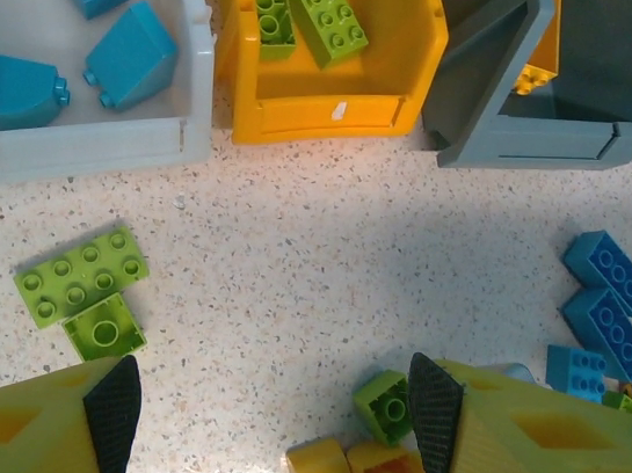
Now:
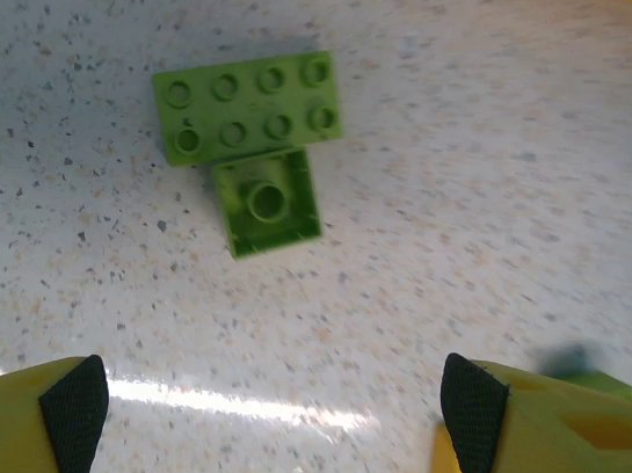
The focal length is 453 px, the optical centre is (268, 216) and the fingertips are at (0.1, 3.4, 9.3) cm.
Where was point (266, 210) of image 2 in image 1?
[105, 339]
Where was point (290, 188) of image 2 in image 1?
[119, 319]
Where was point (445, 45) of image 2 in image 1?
[206, 192]
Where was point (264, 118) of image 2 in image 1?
[93, 278]
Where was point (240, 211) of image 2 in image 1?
[89, 344]
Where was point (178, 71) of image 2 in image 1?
[31, 267]
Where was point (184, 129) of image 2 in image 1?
[42, 302]
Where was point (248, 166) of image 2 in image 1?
[89, 314]
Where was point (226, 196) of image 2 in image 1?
[77, 337]
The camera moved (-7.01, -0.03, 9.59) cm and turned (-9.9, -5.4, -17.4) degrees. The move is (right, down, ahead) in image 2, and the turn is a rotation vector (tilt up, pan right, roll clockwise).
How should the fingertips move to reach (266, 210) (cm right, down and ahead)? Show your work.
Same point in image 1: (105, 339)
Lens distortion: small
Corrected for the turn = (105, 339) rotated by (9.9, 5.4, 17.4) degrees = (138, 212)
Disparity in x = 138 - 266 = -128 px
Pixels from centre = 138 - 268 = -130 px
Depth = (focal length * move right - pixels from centre * move ahead) / disparity = (453 * (-7.01) - (-130) * 9.59) / (-128) = (-3175.53 - (-1246.7)) / (-128) = -1928.83 / (-128) = 15.1 cm
Right of the camera = (x - centre x) * depth / focal length = (266 - 268) * 15.1 / 453 = -0.1 cm
Down from the camera = (y - centre y) * depth / focal length = (210 - 216) * 15.1 / 453 = -0.2 cm
Offset = (right, down, depth) - fingertips = (-0.1, -0.2, 15.1) - (0.1, 3.4, 9.3) = (-0.2, -3.6, 5.8) cm
Would the fingertips close on that exact spot? no
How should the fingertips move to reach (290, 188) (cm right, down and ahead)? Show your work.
Same point in image 1: (119, 319)
Lens distortion: small
Corrected for the turn = (119, 319) rotated by (9.9, 5.4, 17.4) degrees = (155, 198)
Disparity in x = 155 - 290 = -135 px
Pixels from centre = 155 - 268 = -113 px
Depth = (focal length * move right - pixels from centre * move ahead) / disparity = (453 * (-7.01) - (-113) * 9.59) / (-135) = (-3175.53 - (-1083.67)) / (-135) = -2091.86 / (-135) = 15.5 cm
Right of the camera = (x - centre x) * depth / focal length = (290 - 268) * 15.5 / 453 = 0.8 cm
Down from the camera = (y - centre y) * depth / focal length = (188 - 216) * 15.5 / 453 = -1.0 cm
Offset = (right, down, depth) - fingertips = (0.8, -1.0, 15.5) - (0.1, 3.4, 9.3) = (0.7, -4.4, 6.2) cm
Would the fingertips close on that exact spot? no
